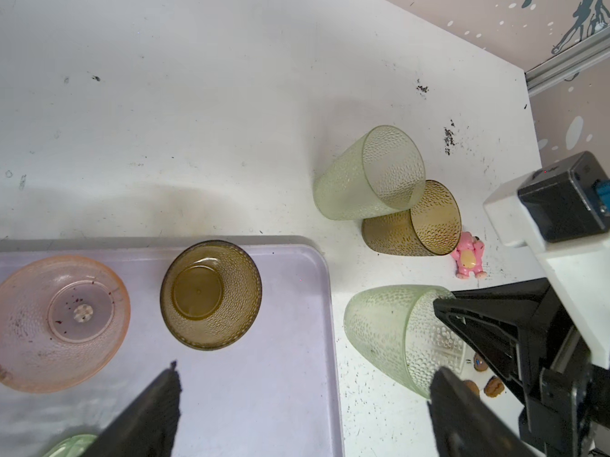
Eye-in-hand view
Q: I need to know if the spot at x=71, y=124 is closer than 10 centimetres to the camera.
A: No.
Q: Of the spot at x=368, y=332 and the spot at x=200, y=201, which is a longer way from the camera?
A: The spot at x=200, y=201.
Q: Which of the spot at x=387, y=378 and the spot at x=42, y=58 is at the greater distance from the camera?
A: The spot at x=387, y=378.
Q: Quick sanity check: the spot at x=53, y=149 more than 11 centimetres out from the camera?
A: Yes.
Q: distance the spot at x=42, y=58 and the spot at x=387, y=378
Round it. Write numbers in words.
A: Forty-eight centimetres.
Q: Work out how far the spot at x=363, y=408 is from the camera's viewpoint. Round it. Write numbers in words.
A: Thirty-six centimetres.
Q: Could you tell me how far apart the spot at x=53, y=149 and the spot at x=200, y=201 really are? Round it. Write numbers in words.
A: Thirteen centimetres.
